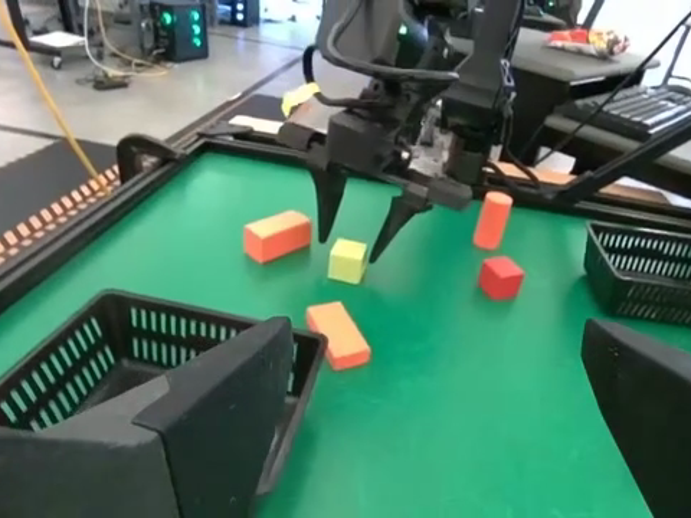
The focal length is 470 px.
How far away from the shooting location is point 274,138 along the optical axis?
697 millimetres

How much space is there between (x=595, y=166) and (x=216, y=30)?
18.566ft

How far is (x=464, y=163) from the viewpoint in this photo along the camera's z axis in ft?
2.043

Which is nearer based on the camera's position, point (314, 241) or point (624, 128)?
point (314, 241)

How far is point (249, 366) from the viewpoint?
86 mm

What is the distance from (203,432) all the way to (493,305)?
398 millimetres

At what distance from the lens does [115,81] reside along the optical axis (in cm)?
373.8

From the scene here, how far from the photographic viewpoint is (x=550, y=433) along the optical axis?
317mm

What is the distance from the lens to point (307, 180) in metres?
0.626

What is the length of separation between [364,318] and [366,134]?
0.156 m

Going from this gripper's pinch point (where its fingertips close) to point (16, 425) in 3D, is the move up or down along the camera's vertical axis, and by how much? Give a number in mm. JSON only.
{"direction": "down", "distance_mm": 68}

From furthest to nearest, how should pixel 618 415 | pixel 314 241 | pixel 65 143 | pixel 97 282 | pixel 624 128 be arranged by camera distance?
pixel 65 143 > pixel 624 128 > pixel 314 241 > pixel 97 282 > pixel 618 415

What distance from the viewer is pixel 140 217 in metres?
0.511

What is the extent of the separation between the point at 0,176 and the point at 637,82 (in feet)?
8.680

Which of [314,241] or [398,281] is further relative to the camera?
[314,241]

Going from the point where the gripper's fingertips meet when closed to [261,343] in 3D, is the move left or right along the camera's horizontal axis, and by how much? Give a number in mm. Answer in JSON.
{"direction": "left", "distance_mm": 38}

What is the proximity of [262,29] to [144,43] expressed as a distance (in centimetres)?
161.2

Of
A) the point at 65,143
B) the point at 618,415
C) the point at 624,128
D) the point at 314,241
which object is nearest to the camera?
the point at 618,415

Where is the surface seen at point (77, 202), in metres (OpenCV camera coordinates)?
(-1.172, -0.249, 2.171)

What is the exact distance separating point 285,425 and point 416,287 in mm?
198

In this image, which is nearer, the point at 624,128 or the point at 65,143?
the point at 624,128

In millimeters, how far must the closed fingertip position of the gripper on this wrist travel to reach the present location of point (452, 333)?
304

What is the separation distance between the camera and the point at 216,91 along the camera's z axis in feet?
12.737

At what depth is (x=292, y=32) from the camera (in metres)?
5.528

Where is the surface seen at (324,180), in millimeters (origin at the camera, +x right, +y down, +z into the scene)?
(-17, -70, 421)

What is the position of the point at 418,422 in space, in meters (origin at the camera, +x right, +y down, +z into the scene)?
(0.051, 0.114, 0.319)

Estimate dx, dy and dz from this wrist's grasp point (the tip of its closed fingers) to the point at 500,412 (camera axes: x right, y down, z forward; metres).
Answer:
(0.092, 0.092, 0.223)
